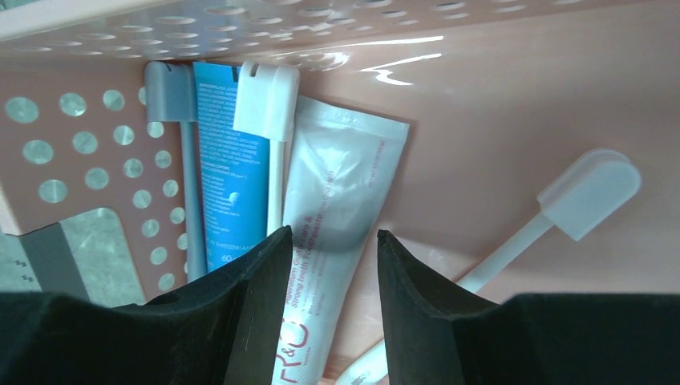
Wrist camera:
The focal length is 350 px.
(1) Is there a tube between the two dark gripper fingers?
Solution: Yes, part of a pale tube is visible between the gripper fingers.
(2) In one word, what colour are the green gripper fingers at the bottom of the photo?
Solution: Black
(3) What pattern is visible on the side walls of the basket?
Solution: Rows of small holes
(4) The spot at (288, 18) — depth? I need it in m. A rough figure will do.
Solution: Approx. 0.09 m.
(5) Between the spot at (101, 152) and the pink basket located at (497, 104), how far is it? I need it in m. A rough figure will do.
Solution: Approx. 0.16 m.
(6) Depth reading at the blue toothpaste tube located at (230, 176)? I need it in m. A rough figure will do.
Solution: Approx. 0.16 m.
